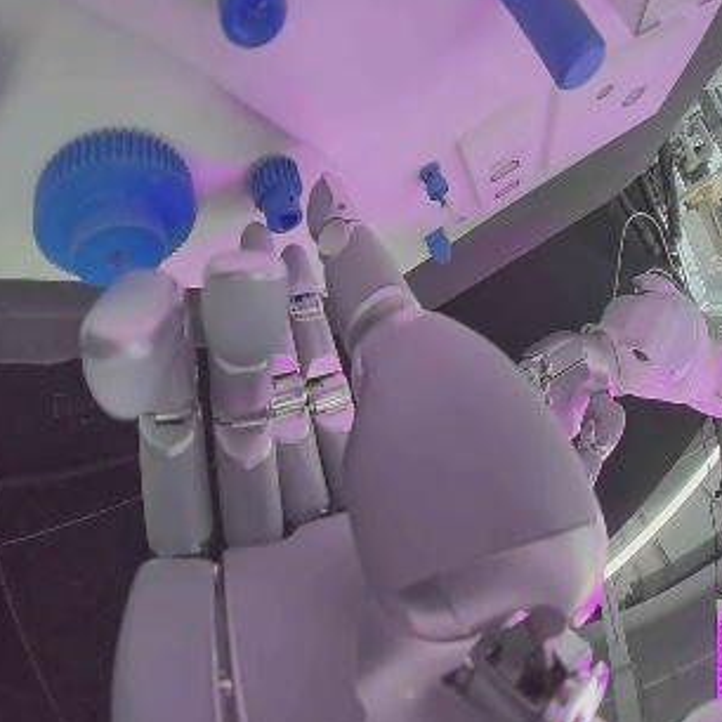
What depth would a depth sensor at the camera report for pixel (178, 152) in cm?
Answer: Close to 9.3 centimetres.
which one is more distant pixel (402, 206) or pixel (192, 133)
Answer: Pixel (402, 206) lies farther out.
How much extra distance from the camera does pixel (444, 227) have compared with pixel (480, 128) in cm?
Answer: Depth difference is 13.0 centimetres.
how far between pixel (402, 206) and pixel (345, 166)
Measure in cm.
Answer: Straight line: 7.5 centimetres.
